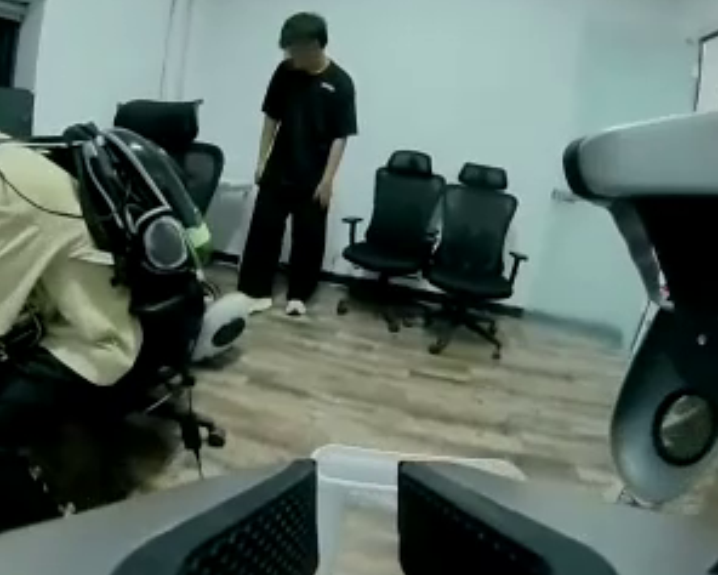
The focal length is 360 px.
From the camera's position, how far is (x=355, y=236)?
249.7 cm

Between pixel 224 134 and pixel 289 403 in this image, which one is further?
pixel 224 134

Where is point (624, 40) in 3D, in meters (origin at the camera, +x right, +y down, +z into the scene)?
(1.893, -1.784, 1.955)

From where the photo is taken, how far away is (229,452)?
1.182 meters

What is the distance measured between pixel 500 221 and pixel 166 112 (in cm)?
207.1

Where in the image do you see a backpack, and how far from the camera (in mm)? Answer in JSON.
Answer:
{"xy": [151, 224], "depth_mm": 761}

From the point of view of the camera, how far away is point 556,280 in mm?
2536

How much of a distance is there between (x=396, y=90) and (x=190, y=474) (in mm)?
2562

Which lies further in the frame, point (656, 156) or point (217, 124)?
point (217, 124)

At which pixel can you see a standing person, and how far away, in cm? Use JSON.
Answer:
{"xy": [309, 158], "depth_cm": 196.8}

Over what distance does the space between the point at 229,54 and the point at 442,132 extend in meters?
1.790

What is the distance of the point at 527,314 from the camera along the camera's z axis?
2.661m

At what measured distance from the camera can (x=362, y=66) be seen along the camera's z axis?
7.913 feet

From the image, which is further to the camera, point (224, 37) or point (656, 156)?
point (224, 37)

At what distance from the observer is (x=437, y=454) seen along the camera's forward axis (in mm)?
1307

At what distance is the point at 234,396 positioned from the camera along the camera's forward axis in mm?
1475

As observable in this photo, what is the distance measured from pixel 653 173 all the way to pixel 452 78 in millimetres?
2711

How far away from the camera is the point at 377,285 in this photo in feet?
9.482

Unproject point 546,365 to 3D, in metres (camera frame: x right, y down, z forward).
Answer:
(1.154, 0.484, 2.075)
